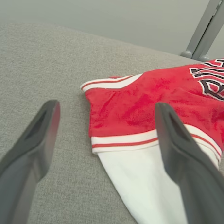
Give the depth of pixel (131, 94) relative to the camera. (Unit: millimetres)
Pixel (131, 94) sits about 278 mm away.
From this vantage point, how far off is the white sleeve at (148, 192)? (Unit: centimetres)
The camera is 21.8 cm from the white sleeve at (148, 192).
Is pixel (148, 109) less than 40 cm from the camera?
yes
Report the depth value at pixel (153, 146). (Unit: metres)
0.246 m or so.
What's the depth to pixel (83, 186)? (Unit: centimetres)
I'd estimate 21.3 cm.
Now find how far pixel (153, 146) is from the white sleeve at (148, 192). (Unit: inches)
Just about 1.8 in.
